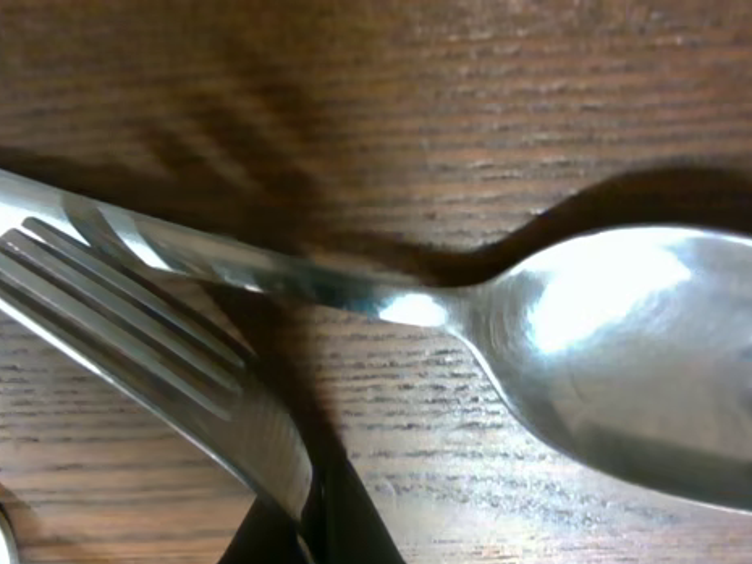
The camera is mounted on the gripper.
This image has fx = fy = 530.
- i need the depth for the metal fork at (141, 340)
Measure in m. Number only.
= 0.079
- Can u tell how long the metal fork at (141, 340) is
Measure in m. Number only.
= 0.061
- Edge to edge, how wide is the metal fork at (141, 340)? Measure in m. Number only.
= 0.016
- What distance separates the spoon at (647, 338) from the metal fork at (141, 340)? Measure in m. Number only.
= 0.076
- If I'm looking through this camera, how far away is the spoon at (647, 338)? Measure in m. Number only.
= 0.078
